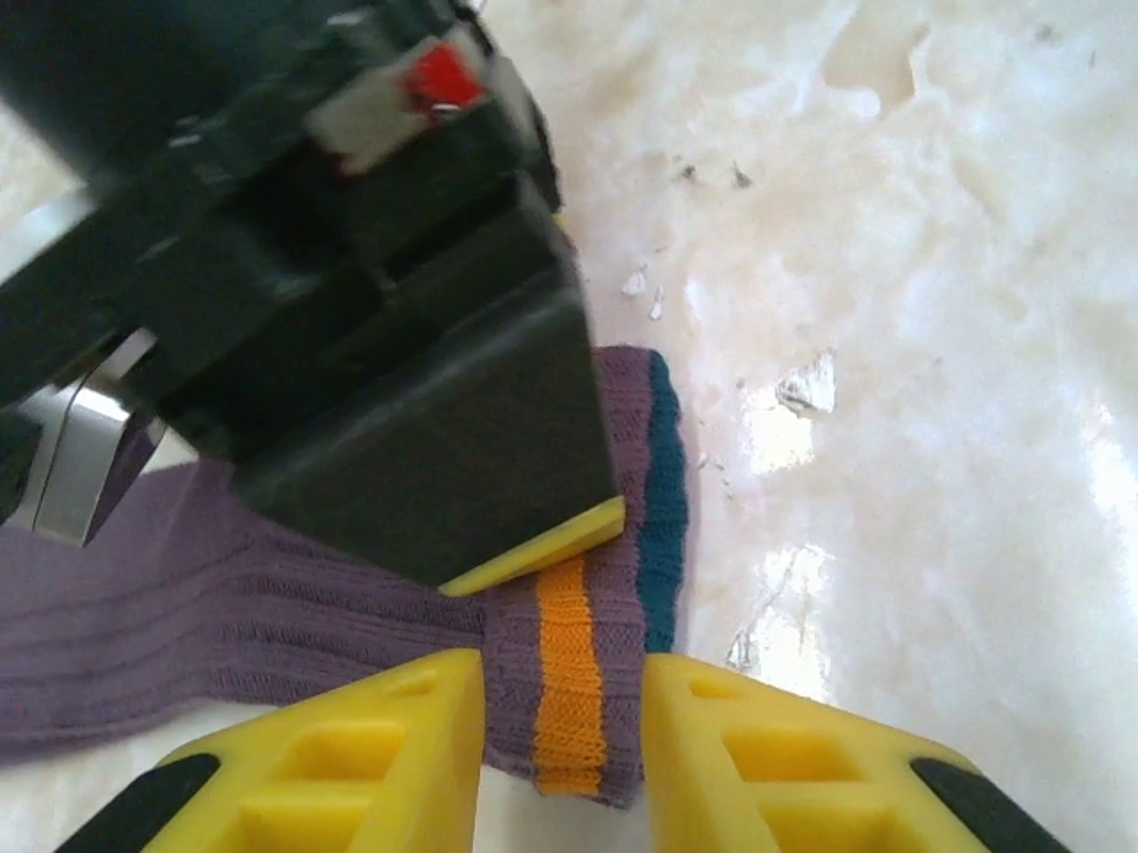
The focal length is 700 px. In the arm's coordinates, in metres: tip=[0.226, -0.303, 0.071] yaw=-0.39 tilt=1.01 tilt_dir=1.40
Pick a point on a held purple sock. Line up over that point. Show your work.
Held purple sock: pixel (233, 606)
Where the gripper would land: (636, 727)
Error right in the image ≈ -0.105 m
Error up in the image ≈ 0.032 m
Image right, in the arm's axes = (cos(yaw), sin(yaw)) = (cos(-0.39), sin(-0.39)) = (0.925, -0.380)
Image up, in the arm's axes = (-sin(yaw), cos(yaw)) = (0.380, 0.925)
Move = error right × image right + error up × image up = -0.105 × (0.925, -0.380) + 0.032 × (0.380, 0.925) = (-0.085, 0.070) m
New position = tip + move = (0.226, -0.303) + (-0.085, 0.070) = (0.141, -0.233) m
Length of the move = √((-0.085)² + 0.070²) = 0.110 m
Lined up already (within 0.02 m)? 0.110 ≥ 0.02, so no
